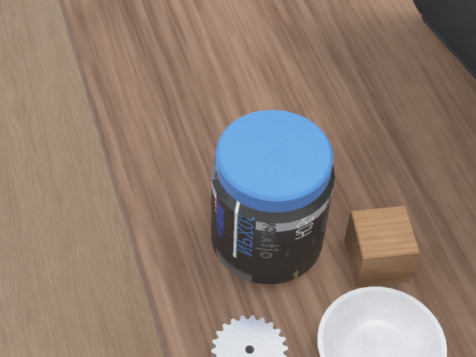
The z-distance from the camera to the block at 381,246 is 52.8 centimetres.
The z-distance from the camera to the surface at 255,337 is 51.3 centimetres.
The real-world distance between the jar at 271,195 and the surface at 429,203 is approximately 16.5 centimetres.
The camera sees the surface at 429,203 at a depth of 59.4 centimetres.
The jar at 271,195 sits 47.7 centimetres from the camera.
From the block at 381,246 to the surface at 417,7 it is 25.2 centimetres.
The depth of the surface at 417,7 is 69.2 centimetres.
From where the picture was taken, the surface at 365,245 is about 52.8 centimetres away.
